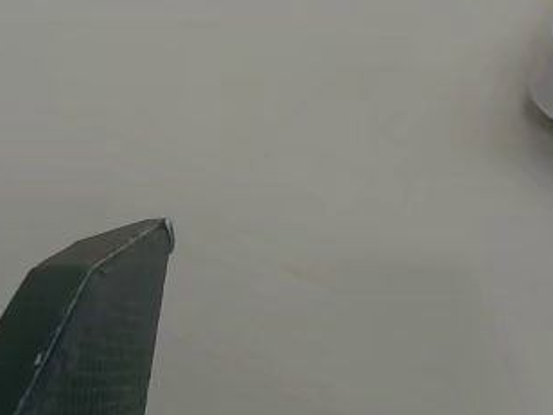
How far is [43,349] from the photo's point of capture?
6.5 cm

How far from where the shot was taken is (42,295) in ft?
0.236

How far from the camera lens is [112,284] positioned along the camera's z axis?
0.080 meters

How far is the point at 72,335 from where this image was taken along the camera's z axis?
6.8cm

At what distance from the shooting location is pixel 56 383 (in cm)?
6.5

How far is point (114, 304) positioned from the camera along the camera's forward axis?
80 millimetres

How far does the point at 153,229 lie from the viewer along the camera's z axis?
0.312 feet

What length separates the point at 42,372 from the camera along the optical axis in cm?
6.3
